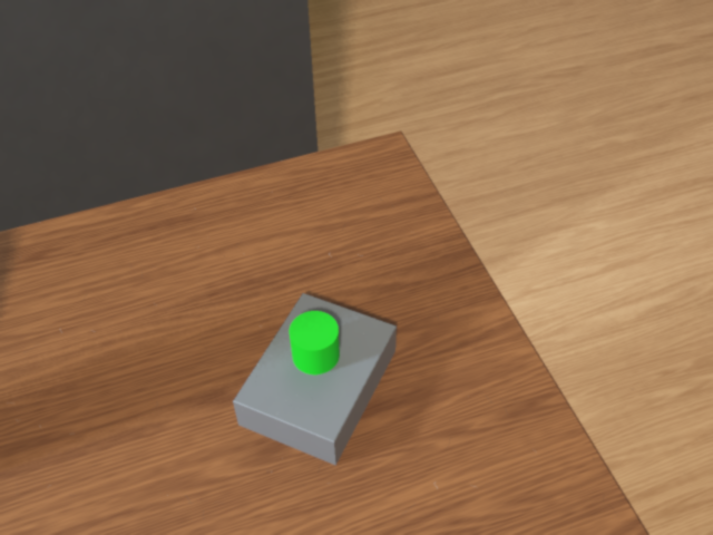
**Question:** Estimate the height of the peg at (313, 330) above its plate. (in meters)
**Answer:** 0.022 m.

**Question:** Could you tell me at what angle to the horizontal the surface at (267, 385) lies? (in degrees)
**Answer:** 0°.

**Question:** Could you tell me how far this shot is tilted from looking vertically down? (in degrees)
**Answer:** 41°.

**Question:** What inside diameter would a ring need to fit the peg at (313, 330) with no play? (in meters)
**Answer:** 0.026 m.

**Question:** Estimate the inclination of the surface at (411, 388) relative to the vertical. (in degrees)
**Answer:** 90°.

